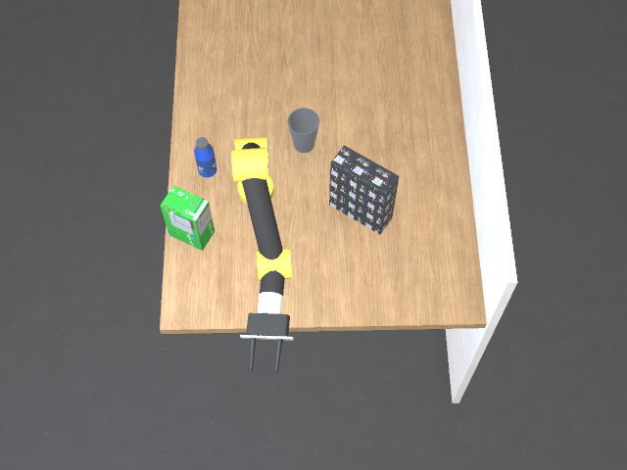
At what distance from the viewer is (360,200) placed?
2.184 metres

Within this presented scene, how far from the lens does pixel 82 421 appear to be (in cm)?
267.9

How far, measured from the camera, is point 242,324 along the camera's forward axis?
2.160 metres

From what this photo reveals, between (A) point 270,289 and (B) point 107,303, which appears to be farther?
(B) point 107,303

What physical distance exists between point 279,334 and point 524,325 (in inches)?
43.02

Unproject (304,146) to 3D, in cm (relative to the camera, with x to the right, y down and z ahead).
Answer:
(-2.4, -22.5, 233.9)

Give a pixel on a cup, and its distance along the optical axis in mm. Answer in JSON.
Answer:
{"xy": [304, 128], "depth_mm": 2375}

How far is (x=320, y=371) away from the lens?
9.013 ft

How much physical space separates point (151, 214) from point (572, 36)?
1.634m

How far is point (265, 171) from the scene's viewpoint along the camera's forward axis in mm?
1950

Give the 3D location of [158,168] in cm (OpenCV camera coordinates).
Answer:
(-51.8, -22.1, 306.7)

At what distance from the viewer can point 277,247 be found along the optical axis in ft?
6.652

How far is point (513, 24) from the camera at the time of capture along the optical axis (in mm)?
3343

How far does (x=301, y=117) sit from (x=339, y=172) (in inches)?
10.59

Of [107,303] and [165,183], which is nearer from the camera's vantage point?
[107,303]

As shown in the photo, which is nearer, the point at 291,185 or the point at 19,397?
the point at 291,185

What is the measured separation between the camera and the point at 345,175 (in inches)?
83.87

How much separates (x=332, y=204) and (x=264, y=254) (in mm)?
325

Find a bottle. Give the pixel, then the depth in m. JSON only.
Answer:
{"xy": [205, 158], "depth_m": 2.260}
